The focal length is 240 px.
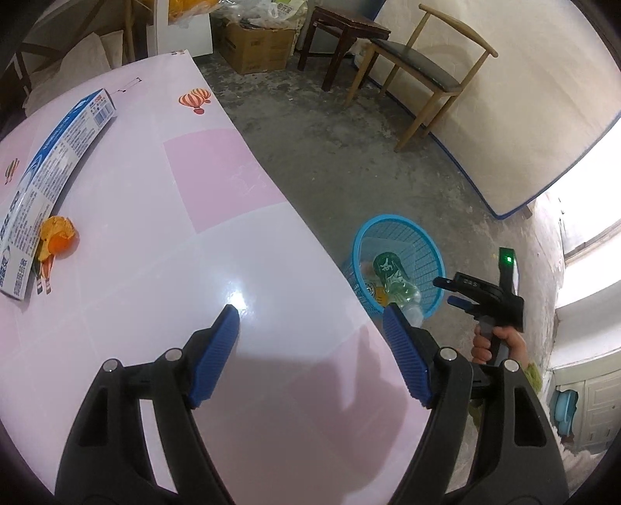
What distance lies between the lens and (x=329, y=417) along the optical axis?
114 millimetres

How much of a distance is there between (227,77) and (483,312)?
4.566 ft

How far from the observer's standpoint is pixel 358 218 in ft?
2.574

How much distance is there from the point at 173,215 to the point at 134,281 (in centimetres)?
5.1

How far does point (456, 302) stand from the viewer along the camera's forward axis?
1.275ft

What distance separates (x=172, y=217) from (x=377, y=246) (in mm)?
508

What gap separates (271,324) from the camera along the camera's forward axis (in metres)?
0.130

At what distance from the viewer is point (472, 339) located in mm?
716

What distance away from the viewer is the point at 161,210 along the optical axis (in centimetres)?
13.8

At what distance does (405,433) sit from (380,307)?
32.8cm

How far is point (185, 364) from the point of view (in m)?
0.069

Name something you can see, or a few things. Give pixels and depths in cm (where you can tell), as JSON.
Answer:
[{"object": "wooden chair", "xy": [427, 70], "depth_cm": 67.9}, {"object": "toothpaste box", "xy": [58, 163]}, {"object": "dark stool", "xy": [342, 35]}, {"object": "basket", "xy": [392, 217], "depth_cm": 54.2}, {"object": "pink table", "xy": [155, 272], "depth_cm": 12.2}, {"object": "cardboard box", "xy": [255, 46], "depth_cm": 86.1}]

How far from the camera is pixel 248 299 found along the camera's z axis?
132 millimetres

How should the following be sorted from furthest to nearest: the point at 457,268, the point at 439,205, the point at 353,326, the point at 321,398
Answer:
the point at 439,205 → the point at 457,268 → the point at 353,326 → the point at 321,398

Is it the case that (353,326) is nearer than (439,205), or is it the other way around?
(353,326)

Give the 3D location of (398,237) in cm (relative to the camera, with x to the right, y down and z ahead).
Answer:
(22.4, -2.7, 59.2)

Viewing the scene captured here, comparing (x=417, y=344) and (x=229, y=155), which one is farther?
(x=229, y=155)

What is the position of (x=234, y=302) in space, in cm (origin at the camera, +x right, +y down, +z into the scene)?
(-4.5, 3.1, 12.9)
